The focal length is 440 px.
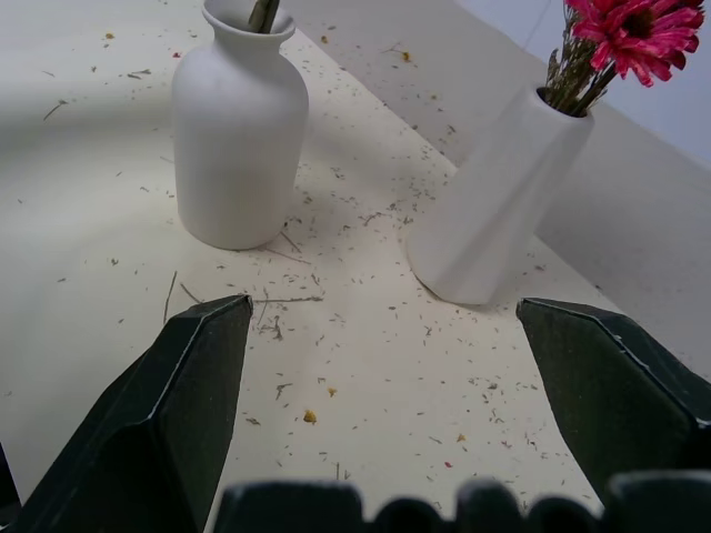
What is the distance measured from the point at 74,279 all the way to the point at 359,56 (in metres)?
0.433

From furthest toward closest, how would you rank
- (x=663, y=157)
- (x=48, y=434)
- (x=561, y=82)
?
(x=663, y=157), (x=561, y=82), (x=48, y=434)

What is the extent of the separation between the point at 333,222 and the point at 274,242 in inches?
2.10

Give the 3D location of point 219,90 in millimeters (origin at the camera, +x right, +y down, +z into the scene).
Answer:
(-65, -87, 216)

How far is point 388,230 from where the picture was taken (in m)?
0.350

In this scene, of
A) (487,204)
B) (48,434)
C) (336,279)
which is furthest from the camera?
(336,279)

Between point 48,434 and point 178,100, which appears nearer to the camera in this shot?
point 48,434

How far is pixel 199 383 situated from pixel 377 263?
25.6 cm

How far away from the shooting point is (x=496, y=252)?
0.920 feet

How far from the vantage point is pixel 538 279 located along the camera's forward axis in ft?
1.187

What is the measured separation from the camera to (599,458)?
3.00 inches

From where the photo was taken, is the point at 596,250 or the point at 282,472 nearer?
the point at 282,472

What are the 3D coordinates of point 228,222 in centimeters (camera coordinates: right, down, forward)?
(-7.6, -2.7, 27.3)

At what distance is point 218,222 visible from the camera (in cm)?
27.4

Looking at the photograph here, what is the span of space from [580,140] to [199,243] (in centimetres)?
23.5

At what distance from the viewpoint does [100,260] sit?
25.8 centimetres

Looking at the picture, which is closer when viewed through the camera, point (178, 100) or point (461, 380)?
point (178, 100)

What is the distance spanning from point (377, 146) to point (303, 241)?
0.515 feet

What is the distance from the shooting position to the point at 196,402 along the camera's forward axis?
0.071 m

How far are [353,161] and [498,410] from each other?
240 mm

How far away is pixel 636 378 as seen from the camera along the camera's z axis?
0.068m

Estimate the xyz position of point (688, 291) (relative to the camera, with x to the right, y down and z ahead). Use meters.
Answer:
(0.319, 0.024, 0.410)

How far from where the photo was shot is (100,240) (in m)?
0.267
